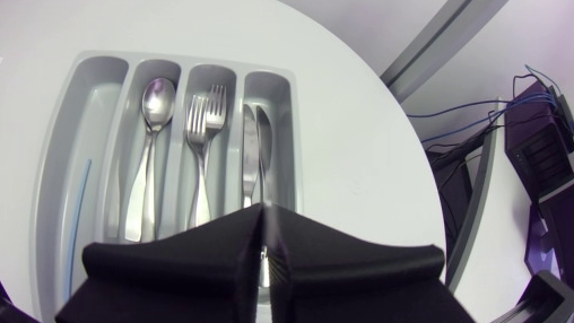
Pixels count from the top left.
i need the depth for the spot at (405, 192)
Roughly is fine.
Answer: 0.37 metres
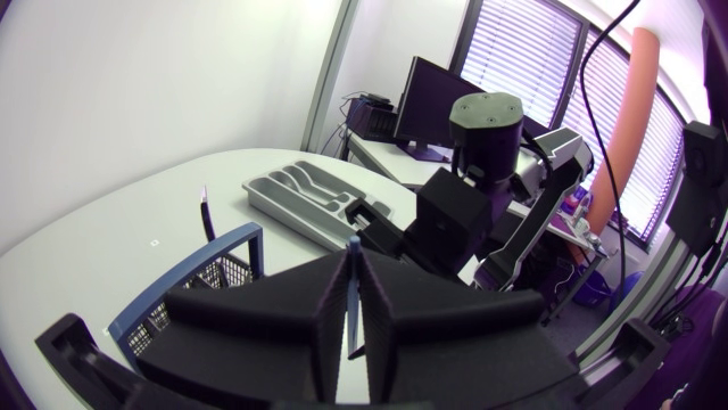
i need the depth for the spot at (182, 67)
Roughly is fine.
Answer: 0.58 metres
